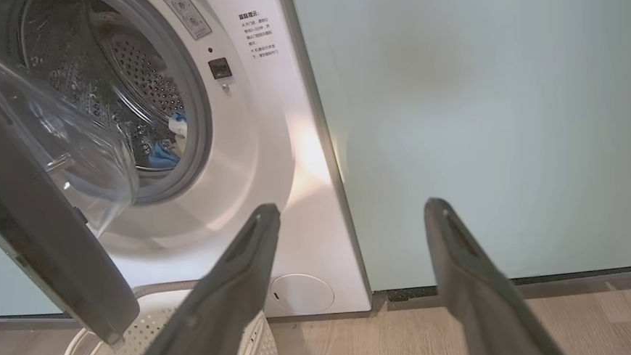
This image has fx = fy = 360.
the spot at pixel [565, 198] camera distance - 44 centimeters
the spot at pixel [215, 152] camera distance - 50 centimeters
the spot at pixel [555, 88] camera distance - 36 centimeters
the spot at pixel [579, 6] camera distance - 31 centimeters
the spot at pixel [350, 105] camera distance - 41 centimeters
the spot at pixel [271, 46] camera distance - 38 centimeters
